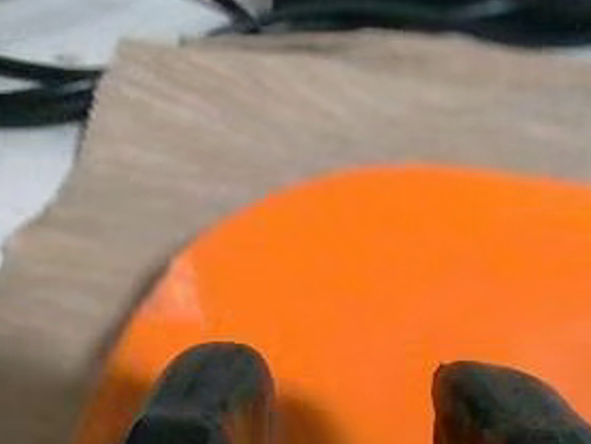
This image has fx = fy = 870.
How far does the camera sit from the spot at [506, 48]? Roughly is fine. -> I'd estimate 32 cm.
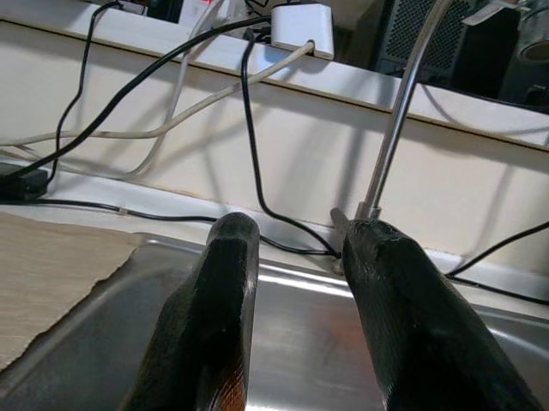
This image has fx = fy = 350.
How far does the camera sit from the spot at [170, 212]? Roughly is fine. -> I'd estimate 46 cm.
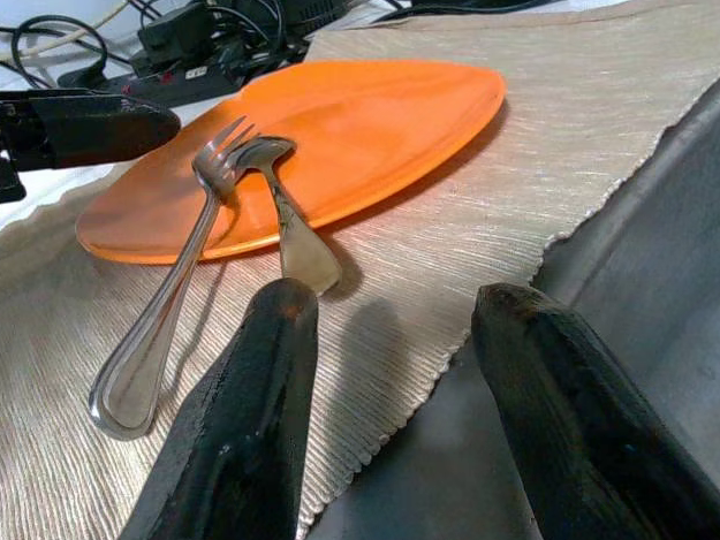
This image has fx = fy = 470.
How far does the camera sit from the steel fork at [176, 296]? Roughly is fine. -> I'd estimate 17 cm.
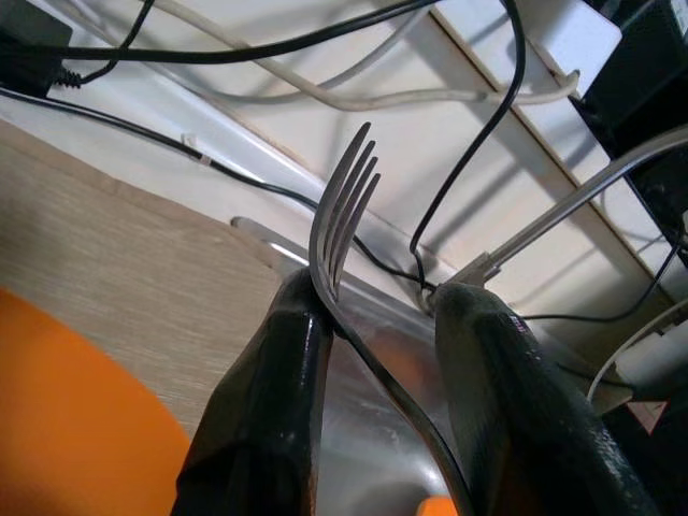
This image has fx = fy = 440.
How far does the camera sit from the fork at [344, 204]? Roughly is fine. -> I'd estimate 11 cm.
